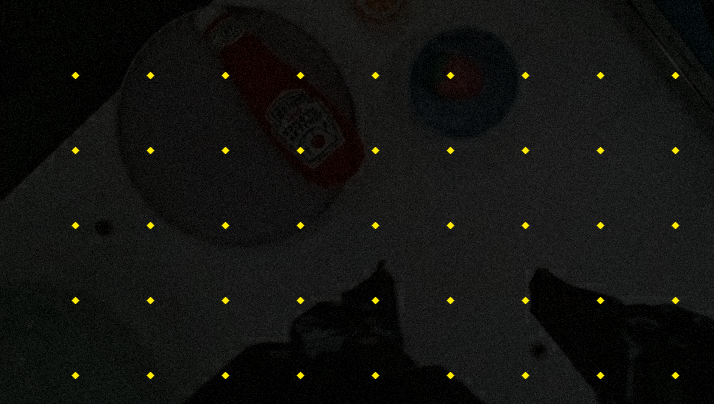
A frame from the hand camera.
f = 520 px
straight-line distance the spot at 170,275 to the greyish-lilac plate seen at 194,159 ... 125 mm
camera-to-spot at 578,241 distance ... 555 mm
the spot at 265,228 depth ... 551 mm
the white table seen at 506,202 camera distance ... 561 mm
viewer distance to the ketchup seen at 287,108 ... 491 mm
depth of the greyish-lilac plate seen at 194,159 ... 539 mm
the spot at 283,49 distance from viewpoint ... 533 mm
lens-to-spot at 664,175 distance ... 557 mm
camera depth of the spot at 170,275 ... 546 mm
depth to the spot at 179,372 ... 542 mm
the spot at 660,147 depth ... 556 mm
